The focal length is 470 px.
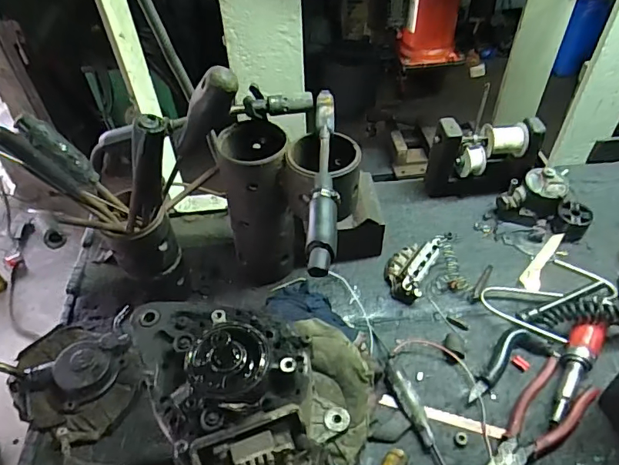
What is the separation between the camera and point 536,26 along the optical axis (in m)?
1.141

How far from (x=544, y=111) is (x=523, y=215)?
2.251 ft

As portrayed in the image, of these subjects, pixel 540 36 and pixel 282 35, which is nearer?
pixel 282 35

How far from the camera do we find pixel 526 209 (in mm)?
782

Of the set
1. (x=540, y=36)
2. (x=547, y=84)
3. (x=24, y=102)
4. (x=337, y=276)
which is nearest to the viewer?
(x=337, y=276)

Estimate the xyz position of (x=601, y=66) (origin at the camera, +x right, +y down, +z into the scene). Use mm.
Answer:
(554, -314, 888)

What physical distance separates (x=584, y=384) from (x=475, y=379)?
0.135 metres

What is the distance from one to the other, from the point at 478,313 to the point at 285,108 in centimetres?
39.5

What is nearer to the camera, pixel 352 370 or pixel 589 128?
pixel 352 370

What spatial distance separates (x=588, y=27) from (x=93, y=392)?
1.294m

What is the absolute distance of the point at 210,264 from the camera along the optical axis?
2.402 ft

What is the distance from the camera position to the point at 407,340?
0.646 m

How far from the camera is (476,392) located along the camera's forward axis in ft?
1.932

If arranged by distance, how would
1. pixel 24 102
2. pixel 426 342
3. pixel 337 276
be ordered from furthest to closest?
pixel 24 102, pixel 337 276, pixel 426 342

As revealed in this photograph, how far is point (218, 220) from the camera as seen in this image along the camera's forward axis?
2.638 feet

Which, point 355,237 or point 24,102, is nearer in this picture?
point 355,237

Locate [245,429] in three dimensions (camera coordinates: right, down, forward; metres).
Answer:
(-0.045, 0.139, 0.330)

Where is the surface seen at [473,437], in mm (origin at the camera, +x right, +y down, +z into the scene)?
(198, 247, 563)

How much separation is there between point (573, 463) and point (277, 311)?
0.395 metres

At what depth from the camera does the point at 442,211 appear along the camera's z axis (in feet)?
2.688

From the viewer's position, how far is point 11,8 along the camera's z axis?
1.896 m

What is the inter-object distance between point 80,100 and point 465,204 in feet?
6.534

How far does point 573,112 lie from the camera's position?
971mm
